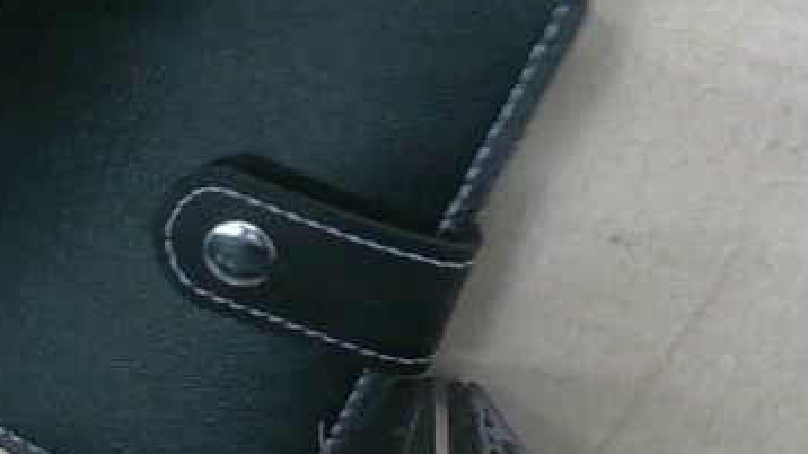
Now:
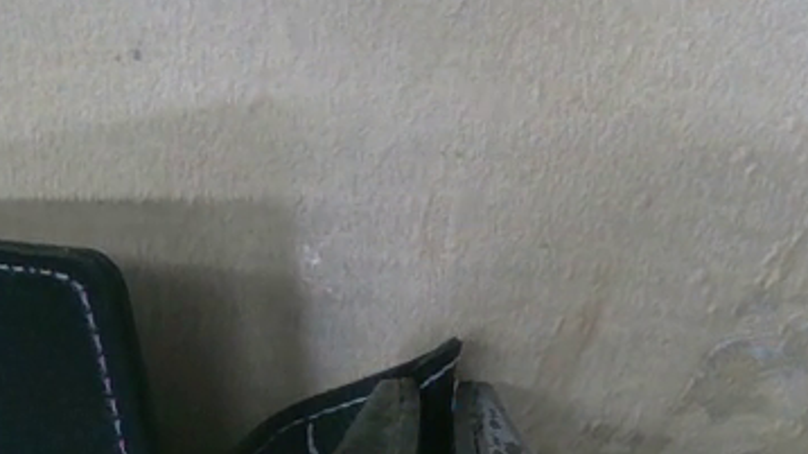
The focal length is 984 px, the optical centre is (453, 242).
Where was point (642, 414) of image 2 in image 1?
out of view
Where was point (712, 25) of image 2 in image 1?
out of view
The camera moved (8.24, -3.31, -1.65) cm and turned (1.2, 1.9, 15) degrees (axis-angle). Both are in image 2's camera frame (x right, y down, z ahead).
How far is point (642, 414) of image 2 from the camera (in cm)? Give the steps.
Match in image 1: out of view, so can't triangulate
Depth ≈ 15.0 cm
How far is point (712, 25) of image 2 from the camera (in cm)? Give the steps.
Match in image 1: out of view, so can't triangulate
Depth ≈ 13.1 cm
